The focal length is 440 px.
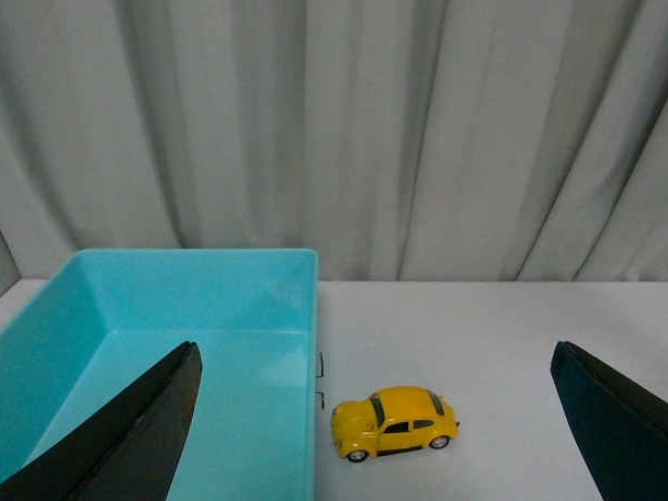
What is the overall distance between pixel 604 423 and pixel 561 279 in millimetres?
558

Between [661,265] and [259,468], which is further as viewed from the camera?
[661,265]

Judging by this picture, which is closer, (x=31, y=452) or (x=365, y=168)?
(x=31, y=452)

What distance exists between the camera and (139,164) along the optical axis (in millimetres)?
463

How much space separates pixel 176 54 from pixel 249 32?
2.90 inches

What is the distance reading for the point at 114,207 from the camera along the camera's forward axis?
495mm

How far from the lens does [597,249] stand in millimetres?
550

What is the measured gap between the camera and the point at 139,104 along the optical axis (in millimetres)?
430

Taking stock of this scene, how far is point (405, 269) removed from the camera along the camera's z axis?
1.854 ft

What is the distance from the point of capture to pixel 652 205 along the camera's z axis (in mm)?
500

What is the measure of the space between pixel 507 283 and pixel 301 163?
313 millimetres

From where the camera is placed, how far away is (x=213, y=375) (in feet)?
1.397

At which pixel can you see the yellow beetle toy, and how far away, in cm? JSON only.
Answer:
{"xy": [394, 422], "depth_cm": 34.3}

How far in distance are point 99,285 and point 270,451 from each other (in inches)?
9.69

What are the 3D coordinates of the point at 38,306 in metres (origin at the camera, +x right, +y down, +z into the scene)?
(-0.256, 0.048, 0.374)

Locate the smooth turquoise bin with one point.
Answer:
(199,302)

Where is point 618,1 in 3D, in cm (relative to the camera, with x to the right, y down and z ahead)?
(26.3, -23.1, 40.6)

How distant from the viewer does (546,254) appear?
1.817 ft
